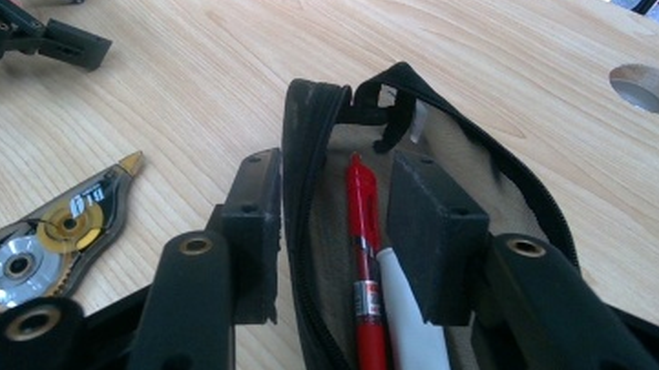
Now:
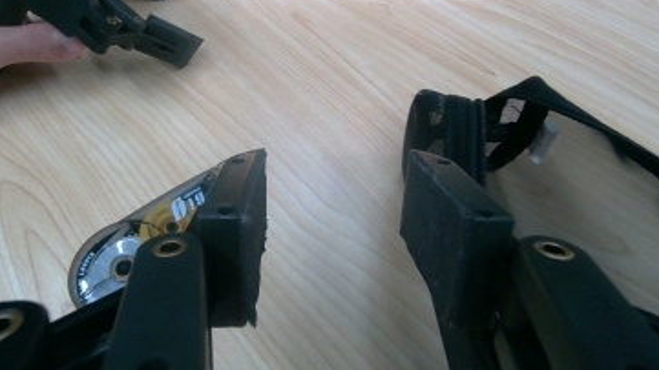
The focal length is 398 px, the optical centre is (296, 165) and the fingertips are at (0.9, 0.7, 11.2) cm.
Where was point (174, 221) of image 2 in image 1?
[71, 217]
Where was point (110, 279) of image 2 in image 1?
[4, 277]
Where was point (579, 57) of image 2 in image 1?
[475, 43]
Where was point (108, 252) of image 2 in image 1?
[3, 252]
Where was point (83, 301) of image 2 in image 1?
out of view
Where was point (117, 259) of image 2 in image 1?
[11, 258]
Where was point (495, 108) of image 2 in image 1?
[371, 93]
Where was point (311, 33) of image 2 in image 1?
[223, 31]
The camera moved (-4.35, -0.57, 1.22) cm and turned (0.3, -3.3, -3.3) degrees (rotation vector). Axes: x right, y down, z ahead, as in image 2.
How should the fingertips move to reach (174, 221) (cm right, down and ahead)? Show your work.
Match in image 1: (71, 217)
Lens distortion: small
Corrected for the turn = (71, 217) rotated by (-0.3, 3.3, 3.3) degrees = (98, 206)
Parallax in x = 98 - 174 = -76 px
Pixels from centre = 98 - 296 = -198 px
Depth = (focal length * move right - pixels from centre * move ahead) / parallax = (398 * (-4.35) - (-198) * 1.22) / (-76) = (-1731.3 - (-241.56)) / (-76) = -1489.74 / (-76) = 19.6 cm
Right of the camera = (x - centre x) * depth / focal length = (174 - 296) * 19.6 / 398 = -6.0 cm
Down from the camera = (y - centre y) * depth / focal length = (221 - 165) * 19.6 / 398 = 2.8 cm
Offset = (right, down, depth) - fingertips = (-6.0, 2.8, 19.6) - (0.9, 0.7, 11.2) = (-6.9, 2.1, 8.4) cm
If I closed now, would that point be between the fingertips? no
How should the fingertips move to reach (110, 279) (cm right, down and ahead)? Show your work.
Match in image 1: (4, 277)
Lens distortion: small
Corrected for the turn = (4, 277) rotated by (-0.3, 3.3, 3.3) degrees = (32, 259)
Parallax in x = 32 - 110 = -78 px
Pixels from centre = 32 - 296 = -264 px
Depth = (focal length * move right - pixels from centre * move ahead) / parallax = (398 * (-4.35) - (-264) * 1.22) / (-78) = (-1731.3 - (-322.08)) / (-78) = -1409.22 / (-78) = 18.1 cm
Right of the camera = (x - centre x) * depth / focal length = (110 - 296) * 18.1 / 398 = -8.5 cm
Down from the camera = (y - centre y) * depth / focal length = (279 - 165) * 18.1 / 398 = 5.2 cm
Offset = (right, down, depth) - fingertips = (-8.5, 5.2, 18.1) - (0.9, 0.7, 11.2) = (-9.4, 4.5, 6.9) cm
If I closed now, would that point be between the fingertips? no
